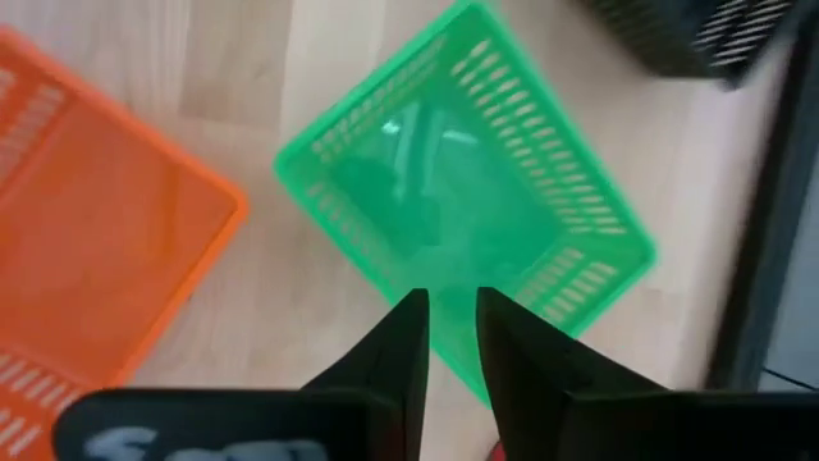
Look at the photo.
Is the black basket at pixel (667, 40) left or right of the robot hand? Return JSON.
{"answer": "right"}
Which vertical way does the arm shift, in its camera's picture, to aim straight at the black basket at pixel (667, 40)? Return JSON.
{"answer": "up"}
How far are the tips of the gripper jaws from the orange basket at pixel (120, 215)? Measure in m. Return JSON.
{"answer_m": 0.182}
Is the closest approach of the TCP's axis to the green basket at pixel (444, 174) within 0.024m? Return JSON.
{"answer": true}
